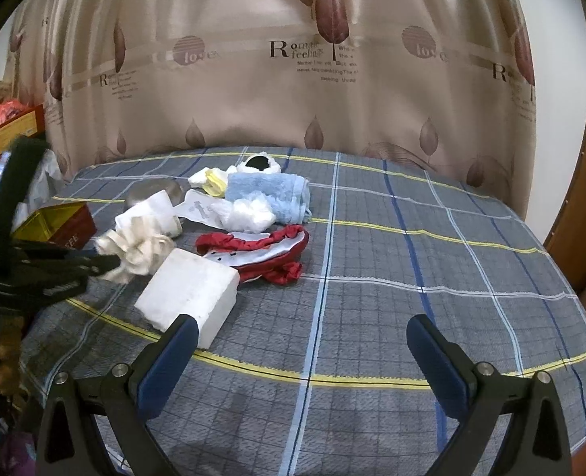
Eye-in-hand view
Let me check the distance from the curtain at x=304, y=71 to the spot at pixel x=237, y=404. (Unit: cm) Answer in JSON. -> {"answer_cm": 55.2}
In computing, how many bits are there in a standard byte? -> Eight bits.
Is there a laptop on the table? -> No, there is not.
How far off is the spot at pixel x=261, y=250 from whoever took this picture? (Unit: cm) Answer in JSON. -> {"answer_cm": 22.2}
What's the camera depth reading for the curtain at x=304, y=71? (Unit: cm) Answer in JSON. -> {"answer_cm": 43.6}
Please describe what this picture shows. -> The picture shows a table covered with a dark checked cloth, holding a white block and several crumpled cloths near its left side, with a printed curtain behind it and dark gripper fingers in the foreground.
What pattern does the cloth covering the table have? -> The dark grey cloth has a plaid pattern of yellow, blue and pale lines.
